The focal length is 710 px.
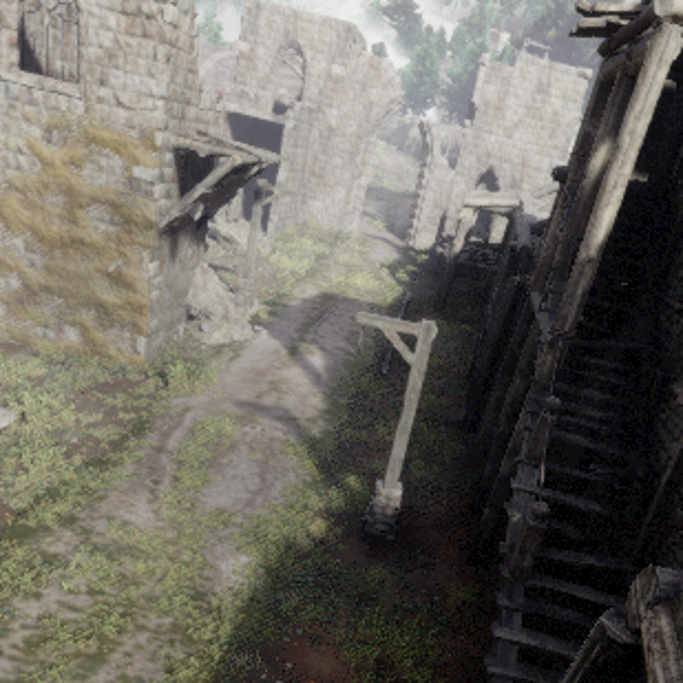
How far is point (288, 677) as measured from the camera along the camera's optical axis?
34.5ft

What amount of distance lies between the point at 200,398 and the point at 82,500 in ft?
20.0

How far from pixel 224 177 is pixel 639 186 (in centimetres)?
1131

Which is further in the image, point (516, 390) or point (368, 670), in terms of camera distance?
point (516, 390)

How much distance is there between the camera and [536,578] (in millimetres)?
10757

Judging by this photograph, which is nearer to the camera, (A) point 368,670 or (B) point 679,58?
(A) point 368,670

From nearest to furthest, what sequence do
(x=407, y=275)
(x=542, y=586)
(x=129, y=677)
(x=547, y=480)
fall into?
(x=129, y=677) → (x=542, y=586) → (x=547, y=480) → (x=407, y=275)

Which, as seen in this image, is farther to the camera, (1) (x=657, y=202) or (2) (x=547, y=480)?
(2) (x=547, y=480)

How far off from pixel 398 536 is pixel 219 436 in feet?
17.9

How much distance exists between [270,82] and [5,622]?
37.0 m

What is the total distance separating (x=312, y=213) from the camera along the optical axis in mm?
43946

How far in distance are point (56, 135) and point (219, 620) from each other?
46.3 ft

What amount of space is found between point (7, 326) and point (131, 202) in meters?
5.28

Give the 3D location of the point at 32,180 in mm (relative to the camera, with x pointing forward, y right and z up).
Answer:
(20471, -8103, 4050)

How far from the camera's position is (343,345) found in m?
26.1

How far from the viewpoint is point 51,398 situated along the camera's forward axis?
1897 centimetres

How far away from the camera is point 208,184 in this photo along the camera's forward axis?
68.1 ft

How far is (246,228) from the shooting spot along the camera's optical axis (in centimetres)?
3859

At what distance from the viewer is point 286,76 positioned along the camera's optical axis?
54.0 m

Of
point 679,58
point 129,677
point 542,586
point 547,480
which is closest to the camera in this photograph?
point 129,677

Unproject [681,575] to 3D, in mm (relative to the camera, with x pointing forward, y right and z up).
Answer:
(5207, 2711, -1856)

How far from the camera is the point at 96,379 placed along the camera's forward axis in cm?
2027

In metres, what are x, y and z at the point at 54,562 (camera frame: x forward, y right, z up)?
(12.17, -4.95, -3.87)
